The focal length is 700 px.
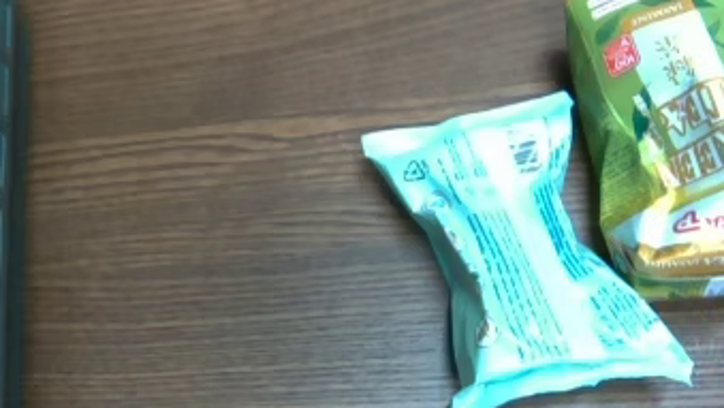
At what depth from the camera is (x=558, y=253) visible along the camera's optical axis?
266 millimetres

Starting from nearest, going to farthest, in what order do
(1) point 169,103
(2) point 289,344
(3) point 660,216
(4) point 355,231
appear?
(3) point 660,216 < (2) point 289,344 < (4) point 355,231 < (1) point 169,103

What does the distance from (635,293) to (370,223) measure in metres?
0.108

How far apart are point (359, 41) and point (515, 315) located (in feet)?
0.549

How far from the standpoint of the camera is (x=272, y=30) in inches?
14.12

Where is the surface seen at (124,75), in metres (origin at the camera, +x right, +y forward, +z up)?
(-0.124, 0.352, 0.067)

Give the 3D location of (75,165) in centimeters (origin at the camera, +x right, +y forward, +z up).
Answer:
(-14.1, 32.9, 1.9)

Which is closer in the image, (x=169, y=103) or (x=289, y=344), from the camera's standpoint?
(x=289, y=344)

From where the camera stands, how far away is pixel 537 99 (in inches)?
13.09

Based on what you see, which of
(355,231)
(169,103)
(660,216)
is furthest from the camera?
(169,103)

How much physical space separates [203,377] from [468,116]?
157 mm

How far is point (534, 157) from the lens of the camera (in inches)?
11.32

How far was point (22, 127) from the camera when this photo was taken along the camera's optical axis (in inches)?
12.78

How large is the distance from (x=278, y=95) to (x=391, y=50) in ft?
0.197

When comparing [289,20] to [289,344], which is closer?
[289,344]

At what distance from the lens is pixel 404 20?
1.172ft

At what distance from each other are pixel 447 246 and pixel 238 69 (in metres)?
0.149

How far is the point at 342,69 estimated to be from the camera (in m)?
0.346

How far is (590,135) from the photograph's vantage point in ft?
0.994

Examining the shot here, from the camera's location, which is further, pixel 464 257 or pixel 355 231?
pixel 355 231

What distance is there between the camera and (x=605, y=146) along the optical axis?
289 mm

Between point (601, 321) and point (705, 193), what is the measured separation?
0.183 ft

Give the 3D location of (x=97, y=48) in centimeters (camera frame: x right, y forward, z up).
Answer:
(-14.2, 36.1, 8.4)
